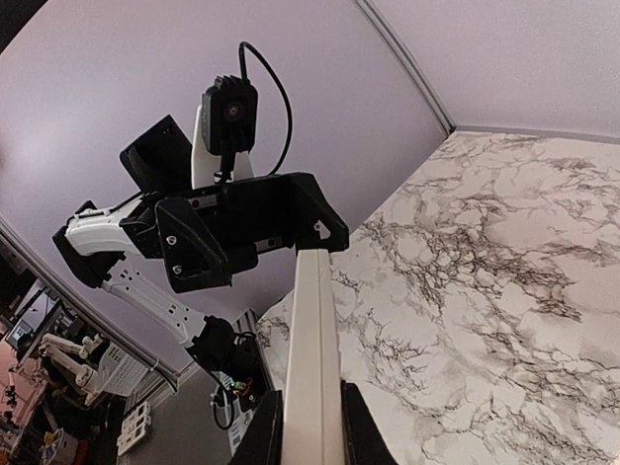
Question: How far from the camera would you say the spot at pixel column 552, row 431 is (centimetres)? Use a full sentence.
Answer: The z-distance from the camera to the spot at pixel column 552, row 431 is 23.8cm.

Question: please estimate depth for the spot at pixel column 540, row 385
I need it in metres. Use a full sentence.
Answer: The spot at pixel column 540, row 385 lies at roughly 0.283m from the camera.

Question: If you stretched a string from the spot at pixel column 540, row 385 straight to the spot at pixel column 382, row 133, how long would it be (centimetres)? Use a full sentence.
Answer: The direct distance between the spot at pixel column 540, row 385 and the spot at pixel column 382, row 133 works out to 69.0cm.

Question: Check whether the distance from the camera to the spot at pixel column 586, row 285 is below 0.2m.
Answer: no

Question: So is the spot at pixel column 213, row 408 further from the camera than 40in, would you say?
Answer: no

